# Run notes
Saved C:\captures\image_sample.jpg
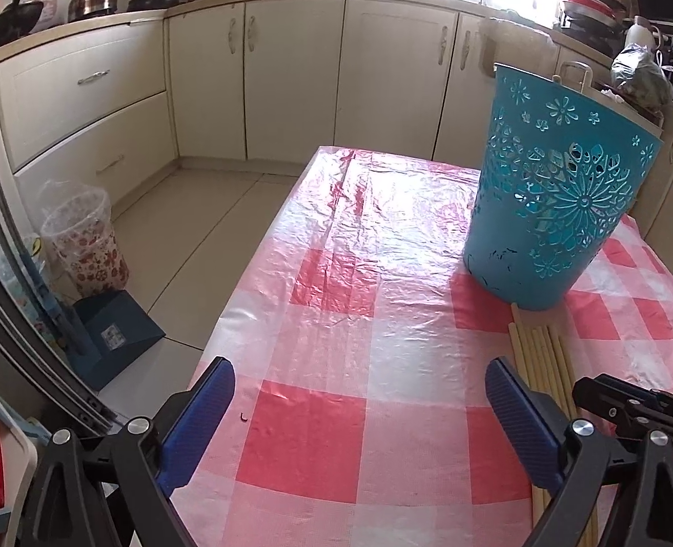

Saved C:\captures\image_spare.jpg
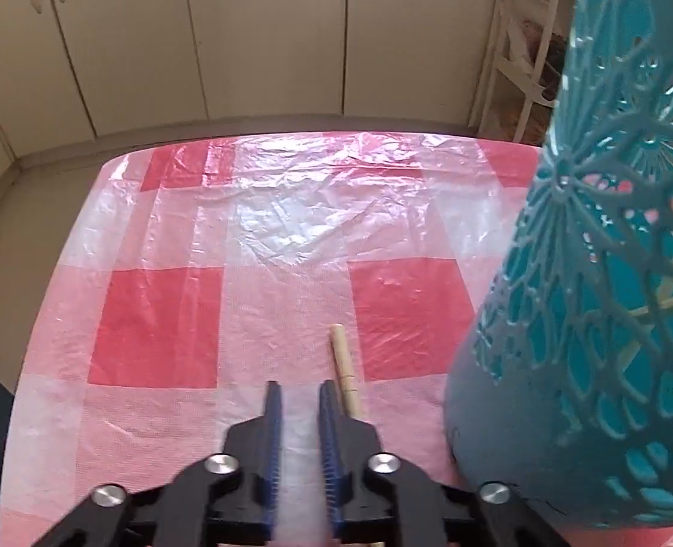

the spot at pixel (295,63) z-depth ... 806 mm
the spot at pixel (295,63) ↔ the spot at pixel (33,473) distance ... 937 mm
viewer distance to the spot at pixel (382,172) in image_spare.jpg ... 211 mm
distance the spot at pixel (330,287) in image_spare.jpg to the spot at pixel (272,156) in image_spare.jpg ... 100 mm
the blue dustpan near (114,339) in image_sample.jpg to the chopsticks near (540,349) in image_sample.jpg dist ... 827 mm
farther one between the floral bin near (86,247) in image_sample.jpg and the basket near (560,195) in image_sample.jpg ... the floral bin
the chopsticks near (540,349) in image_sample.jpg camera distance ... 179 mm
